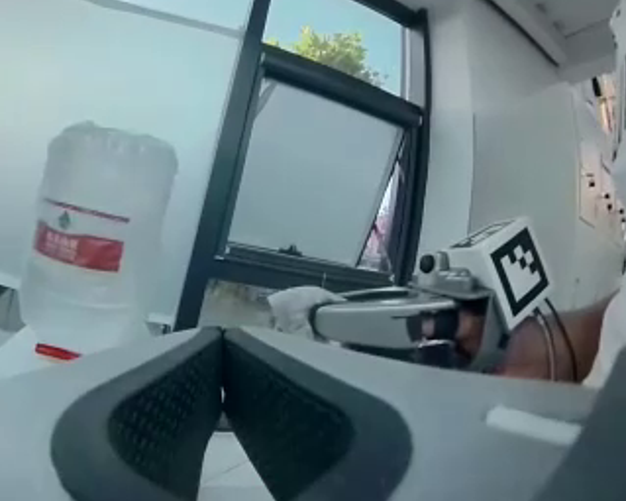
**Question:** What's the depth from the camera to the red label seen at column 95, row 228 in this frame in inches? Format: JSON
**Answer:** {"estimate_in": 15.7}

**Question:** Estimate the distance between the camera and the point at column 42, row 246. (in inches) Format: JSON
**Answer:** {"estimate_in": 14.8}

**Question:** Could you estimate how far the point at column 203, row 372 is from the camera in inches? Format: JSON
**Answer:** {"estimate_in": 3.7}

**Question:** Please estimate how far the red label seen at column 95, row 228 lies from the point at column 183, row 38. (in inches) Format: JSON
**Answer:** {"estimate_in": 38.7}

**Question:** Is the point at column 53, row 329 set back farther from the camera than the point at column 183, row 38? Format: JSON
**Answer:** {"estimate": false}

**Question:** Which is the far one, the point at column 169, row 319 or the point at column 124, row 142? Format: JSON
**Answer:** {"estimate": "point at column 169, row 319"}

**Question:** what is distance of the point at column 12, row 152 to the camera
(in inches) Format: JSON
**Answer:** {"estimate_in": 26.5}

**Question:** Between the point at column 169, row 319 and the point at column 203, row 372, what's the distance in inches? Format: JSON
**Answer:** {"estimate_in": 41.6}

